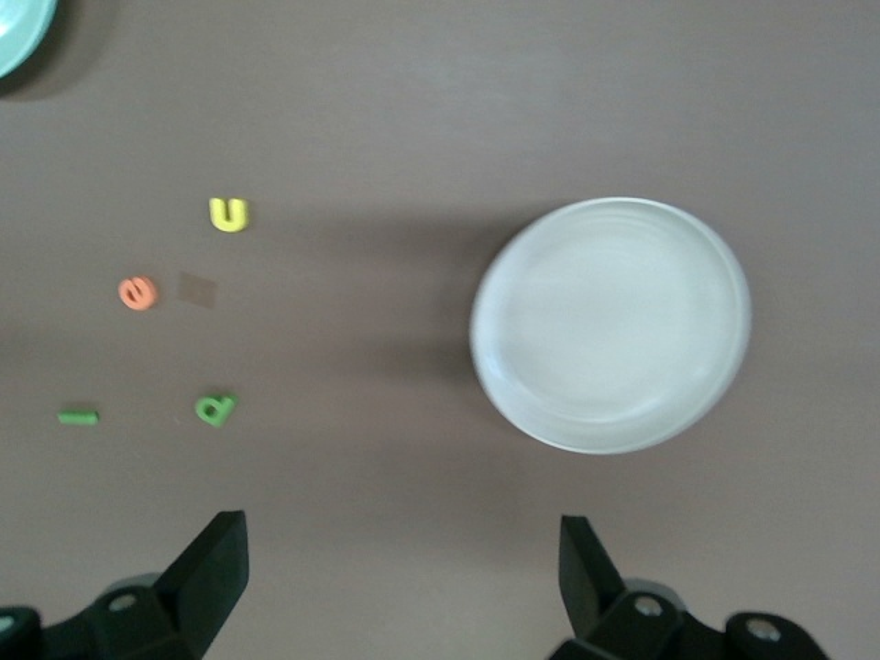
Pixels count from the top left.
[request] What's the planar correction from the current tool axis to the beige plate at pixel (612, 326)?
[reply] 14 cm to the right; 4 cm up.
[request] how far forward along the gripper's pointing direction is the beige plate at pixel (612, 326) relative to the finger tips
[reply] 25 cm.
